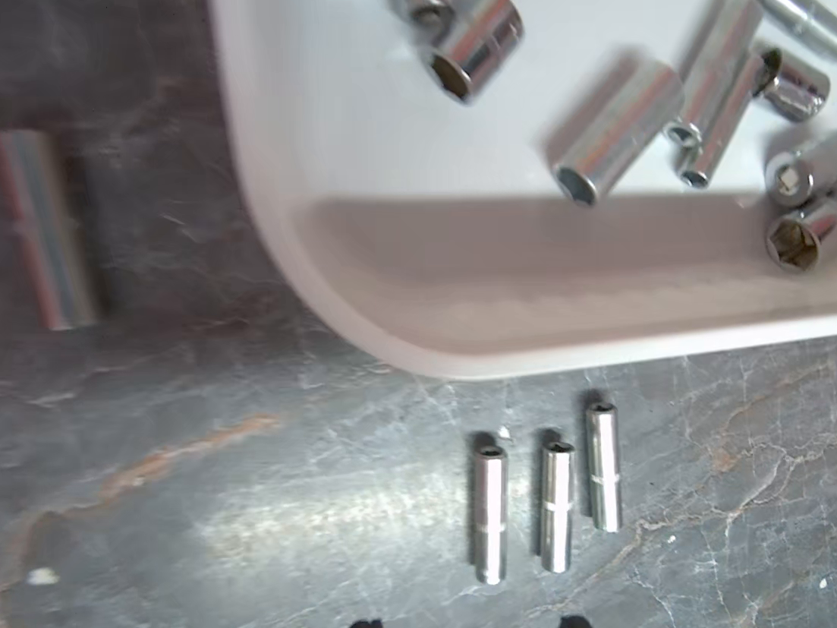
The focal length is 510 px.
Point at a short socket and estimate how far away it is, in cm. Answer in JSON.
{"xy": [815, 232], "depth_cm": 19.5}
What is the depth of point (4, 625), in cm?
15.6
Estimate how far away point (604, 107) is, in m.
0.182
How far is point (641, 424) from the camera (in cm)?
21.1
